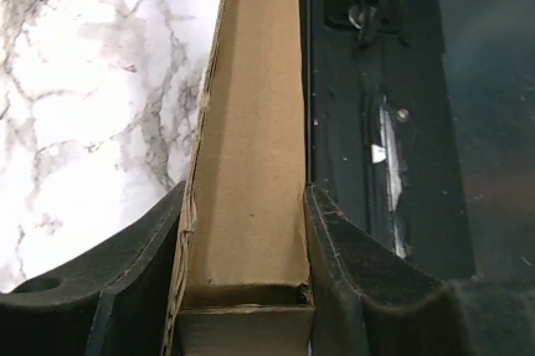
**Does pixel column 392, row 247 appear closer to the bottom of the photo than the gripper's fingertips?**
Yes.

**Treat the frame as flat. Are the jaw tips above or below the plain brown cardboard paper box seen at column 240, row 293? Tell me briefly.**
The jaw tips appear above the plain brown cardboard paper box seen at column 240, row 293 in the frame.

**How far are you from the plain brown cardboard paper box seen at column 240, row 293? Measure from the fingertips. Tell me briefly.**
My estimate: 43 mm.

